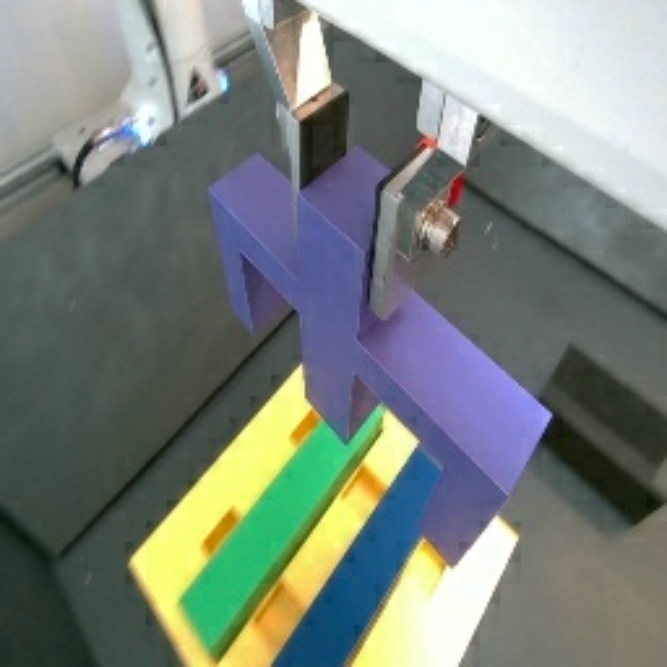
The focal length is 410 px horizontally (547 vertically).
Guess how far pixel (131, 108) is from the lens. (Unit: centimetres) 61.1 cm
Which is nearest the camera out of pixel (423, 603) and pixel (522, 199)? pixel (423, 603)
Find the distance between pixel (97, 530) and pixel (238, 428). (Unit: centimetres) 15.5 cm
